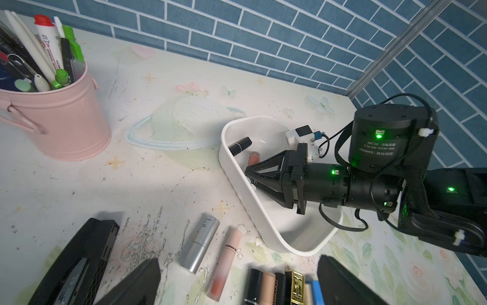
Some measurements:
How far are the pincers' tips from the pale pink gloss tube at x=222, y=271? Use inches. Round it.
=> 7
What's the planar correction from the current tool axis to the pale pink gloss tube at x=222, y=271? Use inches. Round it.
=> left by 1; down by 6
